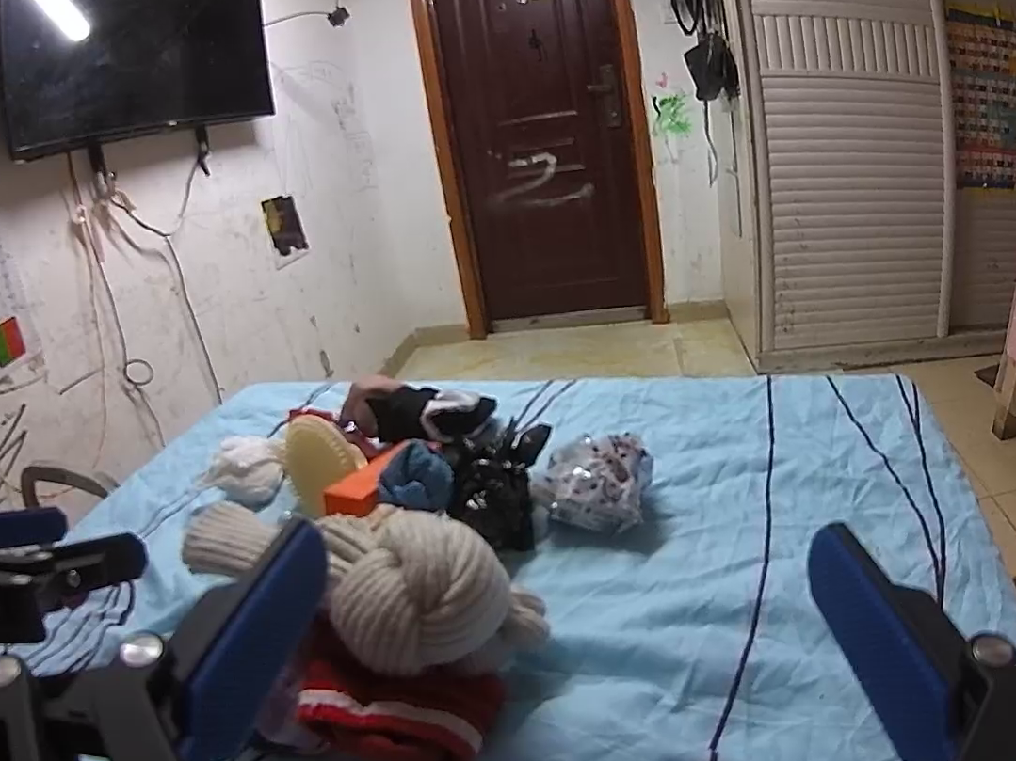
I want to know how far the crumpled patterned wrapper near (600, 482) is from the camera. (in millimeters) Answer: ~278mm
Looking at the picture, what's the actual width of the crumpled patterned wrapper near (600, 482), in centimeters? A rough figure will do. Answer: ~6cm
